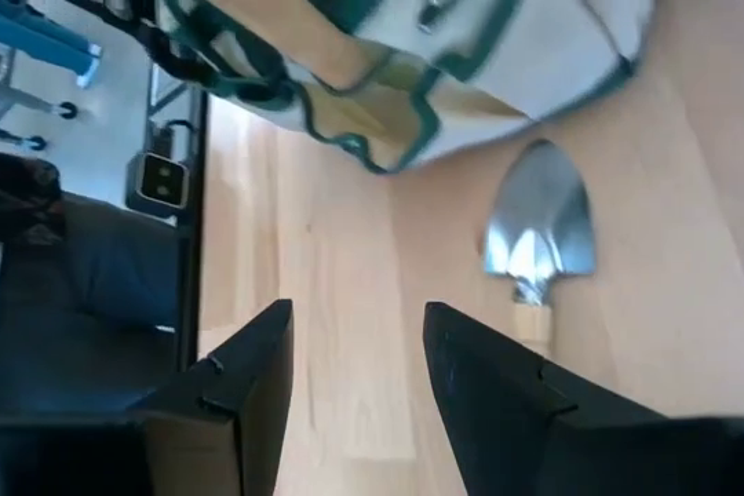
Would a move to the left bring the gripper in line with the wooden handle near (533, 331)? No
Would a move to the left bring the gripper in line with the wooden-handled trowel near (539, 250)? No
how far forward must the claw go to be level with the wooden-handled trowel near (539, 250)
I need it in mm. The approach-axis offset between the TCP and the wooden-handled trowel near (539, 250) is 95 millimetres.
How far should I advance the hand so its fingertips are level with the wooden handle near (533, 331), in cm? The wooden handle near (533, 331) lies ahead of the gripper tips, along the gripper axis, by 7.2 centimetres.
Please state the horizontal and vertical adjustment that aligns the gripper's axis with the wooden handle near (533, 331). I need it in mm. The in-plane displacement from the gripper axis to the wooden handle near (533, 331) amounts to 81 millimetres right and 48 millimetres down.
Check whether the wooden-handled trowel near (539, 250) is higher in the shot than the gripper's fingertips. Yes.
